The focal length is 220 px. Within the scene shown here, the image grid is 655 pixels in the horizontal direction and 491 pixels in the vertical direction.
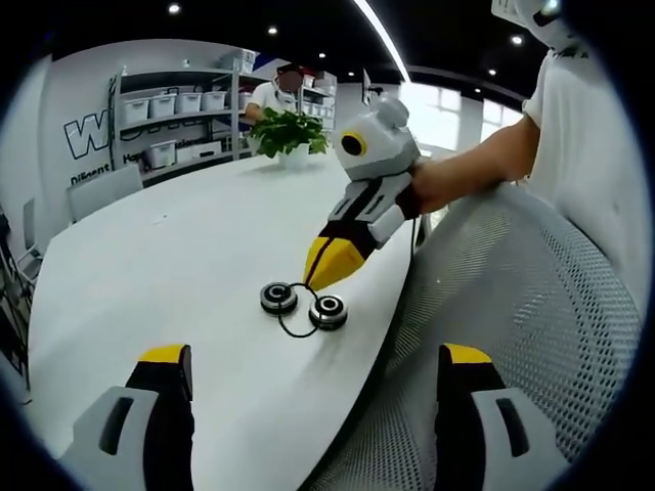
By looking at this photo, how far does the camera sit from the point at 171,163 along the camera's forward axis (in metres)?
1.815

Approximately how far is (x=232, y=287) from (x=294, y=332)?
0.113 meters

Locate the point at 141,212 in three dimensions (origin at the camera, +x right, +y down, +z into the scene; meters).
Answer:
(-0.616, -0.130, 0.531)

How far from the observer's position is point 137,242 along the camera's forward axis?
0.363 meters

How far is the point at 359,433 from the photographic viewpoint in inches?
5.42

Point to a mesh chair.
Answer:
[512, 306]

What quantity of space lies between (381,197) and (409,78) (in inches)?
238.36

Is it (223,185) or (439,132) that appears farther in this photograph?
(439,132)

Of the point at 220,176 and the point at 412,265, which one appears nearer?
the point at 412,265

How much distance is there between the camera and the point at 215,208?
20.98 inches

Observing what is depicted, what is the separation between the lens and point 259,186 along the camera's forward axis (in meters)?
0.708

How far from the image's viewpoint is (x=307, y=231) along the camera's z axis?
422 millimetres

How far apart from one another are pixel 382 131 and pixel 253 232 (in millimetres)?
321

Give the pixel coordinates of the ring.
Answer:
(295, 326)

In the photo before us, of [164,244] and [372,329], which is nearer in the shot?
[372,329]

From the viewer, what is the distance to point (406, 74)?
348.2 cm

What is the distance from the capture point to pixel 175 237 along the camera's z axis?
38.6 centimetres

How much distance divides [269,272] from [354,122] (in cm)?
22.8

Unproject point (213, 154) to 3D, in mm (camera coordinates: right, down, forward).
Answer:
(-1333, -1152, 2183)
